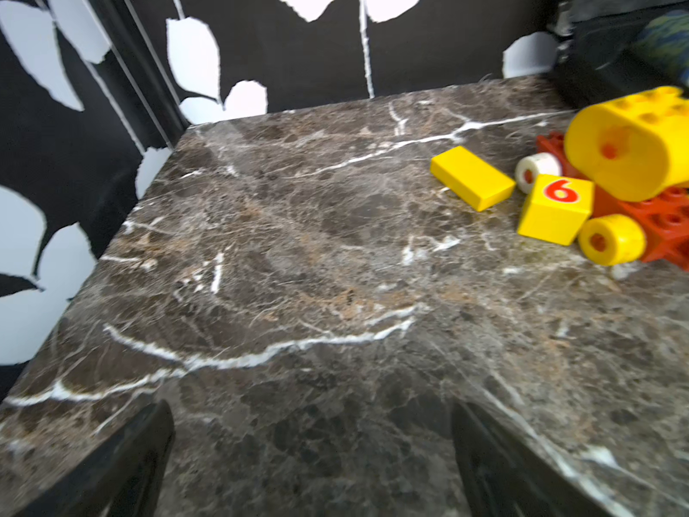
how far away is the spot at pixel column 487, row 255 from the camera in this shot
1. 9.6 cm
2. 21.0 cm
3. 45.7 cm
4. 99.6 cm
2
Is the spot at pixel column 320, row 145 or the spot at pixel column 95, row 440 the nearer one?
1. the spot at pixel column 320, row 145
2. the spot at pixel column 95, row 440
2
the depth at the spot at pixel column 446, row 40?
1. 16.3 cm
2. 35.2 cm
2
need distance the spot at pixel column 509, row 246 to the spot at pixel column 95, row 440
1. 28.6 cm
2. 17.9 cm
1
